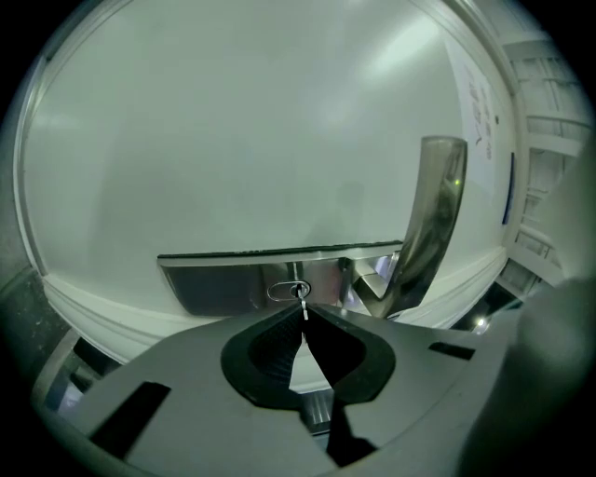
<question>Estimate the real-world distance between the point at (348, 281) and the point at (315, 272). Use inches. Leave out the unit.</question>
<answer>1.6</answer>
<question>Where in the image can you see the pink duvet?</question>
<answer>not found</answer>
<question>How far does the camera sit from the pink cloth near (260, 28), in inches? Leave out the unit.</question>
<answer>not in the image</answer>
